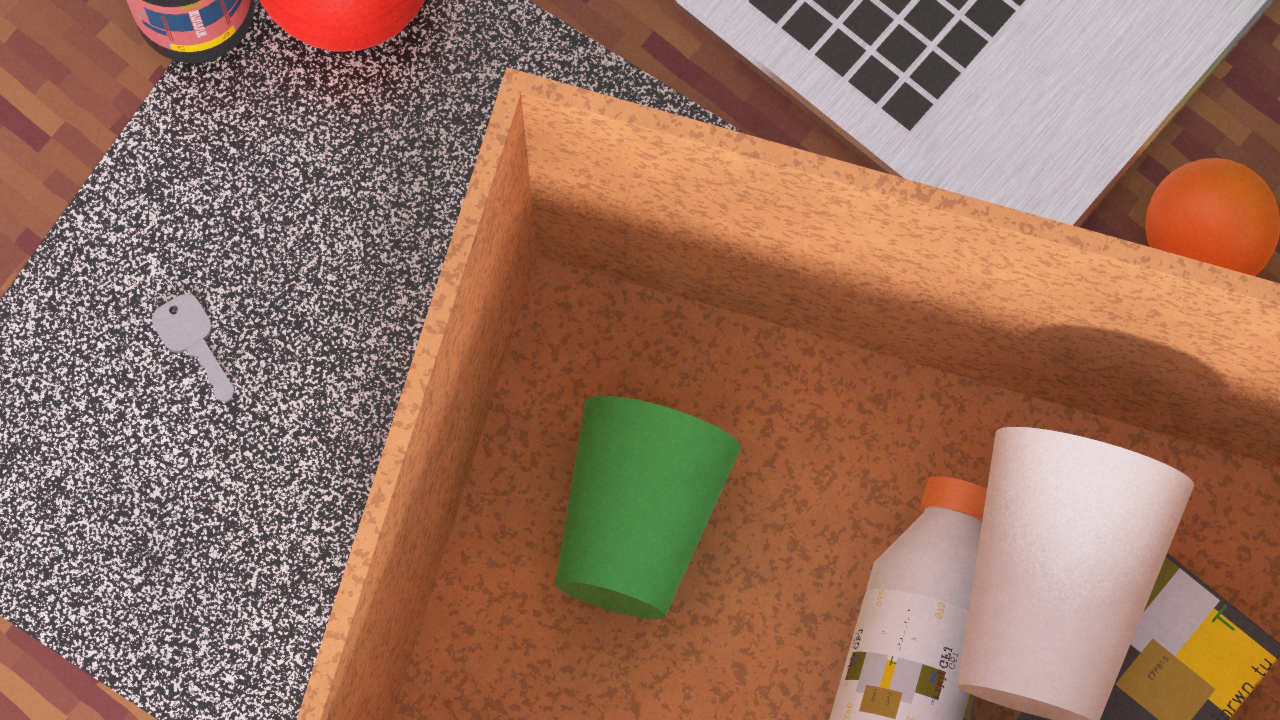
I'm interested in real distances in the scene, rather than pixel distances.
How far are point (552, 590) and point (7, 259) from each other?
28.0cm

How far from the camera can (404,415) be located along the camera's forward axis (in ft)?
4.099

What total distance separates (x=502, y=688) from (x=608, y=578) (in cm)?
8.2

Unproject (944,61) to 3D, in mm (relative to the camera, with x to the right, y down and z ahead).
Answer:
(133, -131, 1503)

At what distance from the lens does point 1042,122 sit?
4.913 ft

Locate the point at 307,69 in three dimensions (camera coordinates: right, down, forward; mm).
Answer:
(-147, -128, 1515)

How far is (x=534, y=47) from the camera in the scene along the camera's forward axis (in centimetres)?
151.8

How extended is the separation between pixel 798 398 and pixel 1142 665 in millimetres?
198

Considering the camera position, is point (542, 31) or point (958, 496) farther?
point (542, 31)

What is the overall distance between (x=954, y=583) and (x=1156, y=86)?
25.3 cm

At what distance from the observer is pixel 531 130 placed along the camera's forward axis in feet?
4.335

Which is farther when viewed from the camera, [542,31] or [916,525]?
[542,31]

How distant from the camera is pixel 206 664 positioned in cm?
144.9

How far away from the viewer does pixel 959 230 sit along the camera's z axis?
128.6 cm

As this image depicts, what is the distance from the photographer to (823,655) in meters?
1.447

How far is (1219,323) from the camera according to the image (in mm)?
1302
